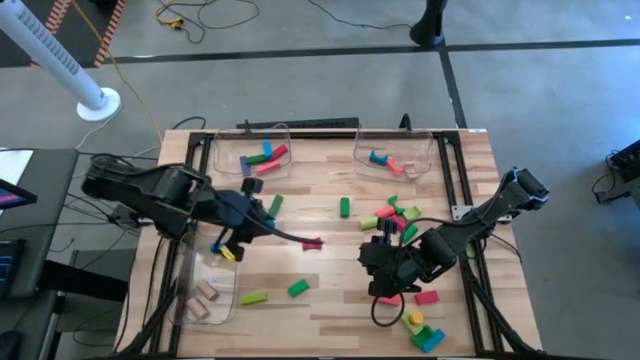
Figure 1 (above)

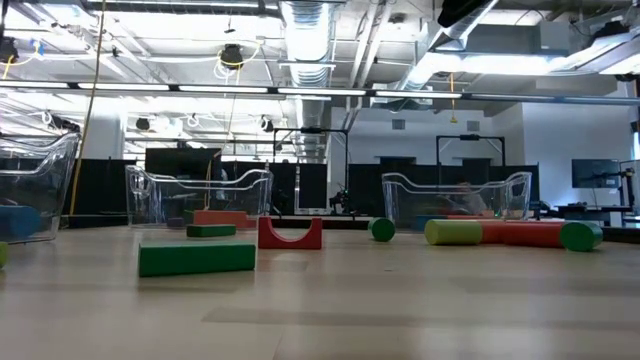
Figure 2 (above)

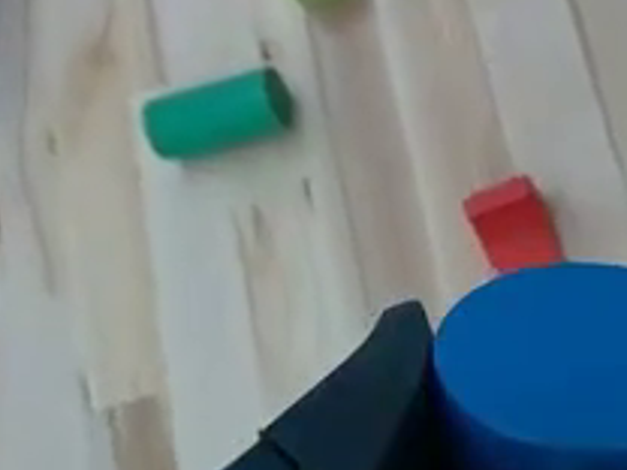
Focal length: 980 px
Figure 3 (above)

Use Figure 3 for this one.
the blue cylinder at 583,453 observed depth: 80 millimetres.
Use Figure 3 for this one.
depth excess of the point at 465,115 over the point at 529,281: 334 millimetres.
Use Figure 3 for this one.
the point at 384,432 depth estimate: 76 millimetres.
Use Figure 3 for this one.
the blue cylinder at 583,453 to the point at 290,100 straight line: 398 millimetres.
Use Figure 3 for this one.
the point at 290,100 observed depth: 468 millimetres.
